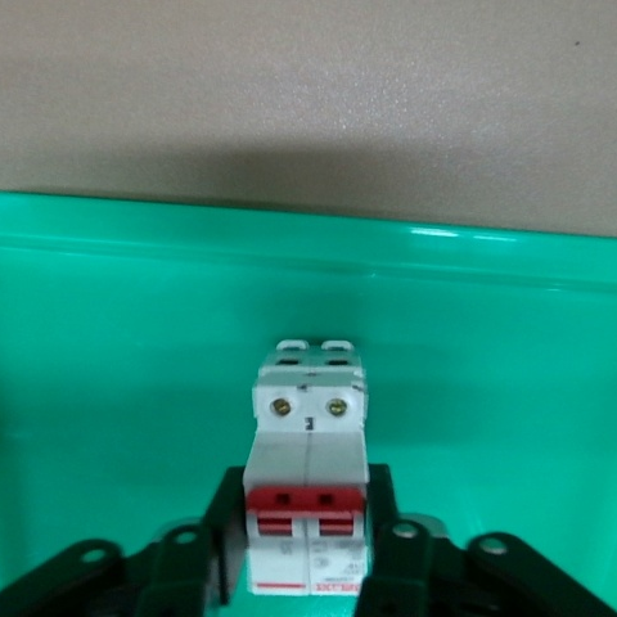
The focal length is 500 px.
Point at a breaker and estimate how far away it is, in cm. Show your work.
Pixel: (306, 469)
Opposite edges: (246, 467), (368, 467)
Size in pixels = 368 − 246 = 122 px
Actual size ≈ 3.6 cm
Depth = focal length × actual size ÷ size in pixels = 500 × 3.6 ÷ 122 = 14.8 cm
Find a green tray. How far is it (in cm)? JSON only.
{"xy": [558, 379], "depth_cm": 20.3}
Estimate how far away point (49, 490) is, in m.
0.223
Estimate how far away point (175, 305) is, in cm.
19.6
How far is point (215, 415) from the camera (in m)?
0.211
